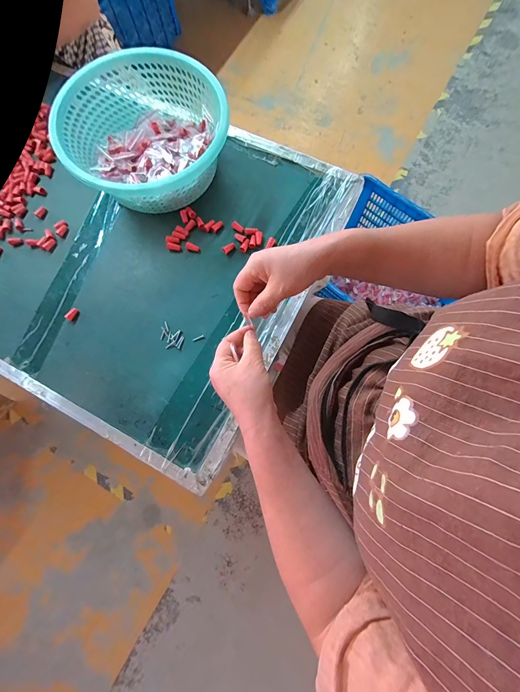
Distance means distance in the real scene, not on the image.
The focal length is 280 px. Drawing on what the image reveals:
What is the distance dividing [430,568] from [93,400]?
0.483 m

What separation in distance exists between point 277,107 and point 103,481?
198.7 cm

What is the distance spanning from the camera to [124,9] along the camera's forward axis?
138.7 centimetres

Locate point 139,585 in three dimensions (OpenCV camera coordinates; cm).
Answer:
(-44.4, 88.3, 104.6)

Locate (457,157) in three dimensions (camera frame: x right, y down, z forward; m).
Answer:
(0.989, -0.945, 1.421)

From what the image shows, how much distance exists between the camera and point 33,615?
108.3 cm

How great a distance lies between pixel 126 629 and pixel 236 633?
0.409 metres

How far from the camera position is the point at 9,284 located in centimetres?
52.4

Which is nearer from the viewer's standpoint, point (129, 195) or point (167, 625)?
point (129, 195)

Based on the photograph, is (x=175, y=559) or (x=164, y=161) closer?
(x=164, y=161)

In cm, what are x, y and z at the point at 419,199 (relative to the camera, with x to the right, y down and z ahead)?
(78.1, -71.6, 138.8)

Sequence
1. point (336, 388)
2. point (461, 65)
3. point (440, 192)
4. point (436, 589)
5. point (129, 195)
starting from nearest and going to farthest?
point (436, 589)
point (336, 388)
point (129, 195)
point (440, 192)
point (461, 65)

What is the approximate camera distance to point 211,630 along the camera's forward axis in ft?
3.421

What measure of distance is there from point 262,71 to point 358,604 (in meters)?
2.093

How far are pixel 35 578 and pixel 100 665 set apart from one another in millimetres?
398

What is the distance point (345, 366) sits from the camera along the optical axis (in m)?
0.352

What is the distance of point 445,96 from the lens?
148.9 cm

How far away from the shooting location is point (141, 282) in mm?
516

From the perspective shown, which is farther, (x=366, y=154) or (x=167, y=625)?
(x=366, y=154)

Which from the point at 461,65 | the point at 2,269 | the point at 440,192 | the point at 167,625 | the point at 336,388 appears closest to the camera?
the point at 336,388

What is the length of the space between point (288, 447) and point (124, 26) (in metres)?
2.131

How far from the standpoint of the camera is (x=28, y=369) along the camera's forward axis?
486 millimetres

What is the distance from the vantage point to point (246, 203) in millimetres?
524
